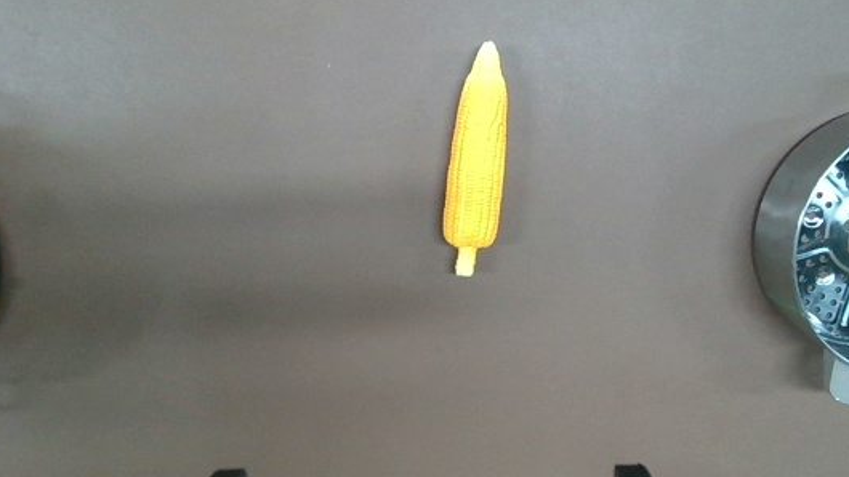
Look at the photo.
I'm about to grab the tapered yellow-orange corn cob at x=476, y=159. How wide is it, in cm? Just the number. 5.0
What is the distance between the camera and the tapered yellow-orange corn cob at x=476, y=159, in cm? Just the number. 54.2
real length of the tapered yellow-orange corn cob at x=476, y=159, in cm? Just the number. 20.9
